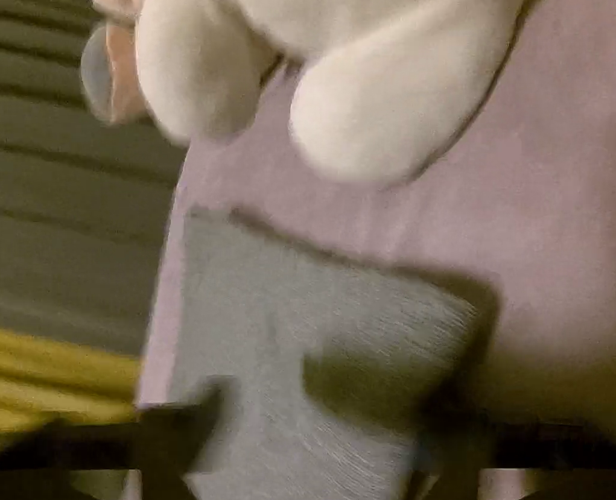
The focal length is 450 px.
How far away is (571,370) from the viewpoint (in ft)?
0.32

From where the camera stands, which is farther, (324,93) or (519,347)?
(324,93)

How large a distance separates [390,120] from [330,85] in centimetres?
2.5

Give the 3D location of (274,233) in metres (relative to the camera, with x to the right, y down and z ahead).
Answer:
(-0.020, -0.010, 0.267)

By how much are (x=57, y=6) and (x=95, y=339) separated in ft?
3.24

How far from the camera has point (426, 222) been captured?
160 millimetres

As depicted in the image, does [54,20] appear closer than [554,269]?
No

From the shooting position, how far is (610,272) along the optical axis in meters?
0.10

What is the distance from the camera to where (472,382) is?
12.5 centimetres

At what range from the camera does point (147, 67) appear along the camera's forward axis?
0.18 m

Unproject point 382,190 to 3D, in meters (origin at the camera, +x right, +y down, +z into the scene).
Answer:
(0.032, -0.026, 0.188)

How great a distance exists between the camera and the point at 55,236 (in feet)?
3.46

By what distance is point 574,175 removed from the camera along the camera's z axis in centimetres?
11.1

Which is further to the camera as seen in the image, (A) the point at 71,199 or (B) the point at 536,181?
(A) the point at 71,199

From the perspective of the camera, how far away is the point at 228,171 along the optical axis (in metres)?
0.38

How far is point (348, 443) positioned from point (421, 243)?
0.08m

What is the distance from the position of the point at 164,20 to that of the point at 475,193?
0.463 feet

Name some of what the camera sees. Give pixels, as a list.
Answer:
- white plush [333,5]
